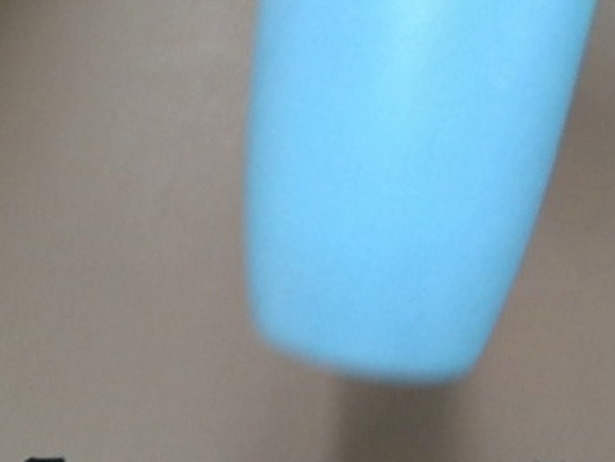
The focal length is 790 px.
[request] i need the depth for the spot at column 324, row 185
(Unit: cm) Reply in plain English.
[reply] From the viewpoint of this photo, the spot at column 324, row 185 is 15.5 cm away.
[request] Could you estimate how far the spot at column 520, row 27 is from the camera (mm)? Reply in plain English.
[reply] The z-distance from the camera to the spot at column 520, row 27 is 144 mm.
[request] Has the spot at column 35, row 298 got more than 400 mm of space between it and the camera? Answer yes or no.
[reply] yes
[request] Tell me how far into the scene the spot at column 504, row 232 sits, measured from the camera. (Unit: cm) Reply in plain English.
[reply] In camera coordinates, the spot at column 504, row 232 has a depth of 16.1 cm.
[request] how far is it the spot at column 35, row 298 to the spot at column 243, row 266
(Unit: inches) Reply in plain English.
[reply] The real-world distance between the spot at column 35, row 298 and the spot at column 243, row 266 is approximately 5.7 in.
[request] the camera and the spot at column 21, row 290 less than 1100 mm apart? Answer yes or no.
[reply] yes
